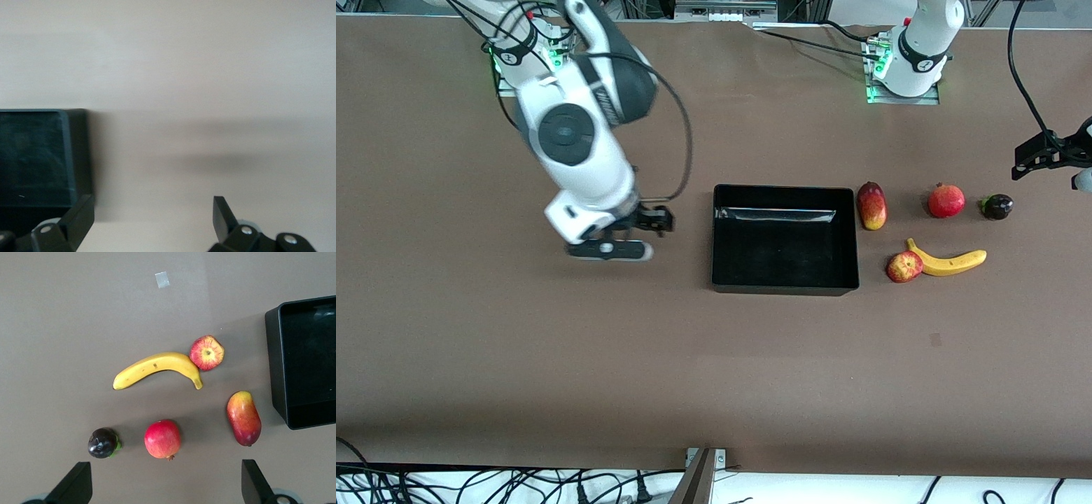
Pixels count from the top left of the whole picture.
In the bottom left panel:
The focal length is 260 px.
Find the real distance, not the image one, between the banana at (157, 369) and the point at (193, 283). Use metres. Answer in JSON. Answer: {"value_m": 0.195}
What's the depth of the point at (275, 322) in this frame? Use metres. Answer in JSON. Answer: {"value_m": 0.451}
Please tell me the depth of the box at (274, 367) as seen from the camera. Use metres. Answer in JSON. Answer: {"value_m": 0.510}
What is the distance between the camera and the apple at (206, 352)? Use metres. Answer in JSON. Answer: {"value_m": 0.490}
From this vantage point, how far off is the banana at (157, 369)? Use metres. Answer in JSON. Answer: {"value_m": 0.527}
